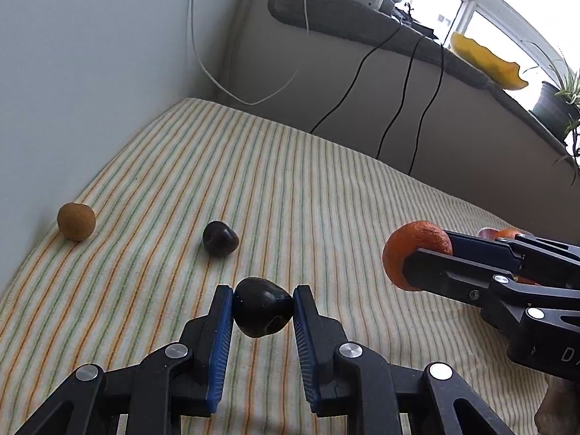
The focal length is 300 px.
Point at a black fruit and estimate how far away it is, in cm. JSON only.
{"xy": [262, 307], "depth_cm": 11.2}
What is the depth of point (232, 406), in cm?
12.7
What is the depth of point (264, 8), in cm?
40.9
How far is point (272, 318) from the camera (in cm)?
11.2
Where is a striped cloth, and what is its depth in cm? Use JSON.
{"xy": [313, 208], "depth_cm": 26.5}
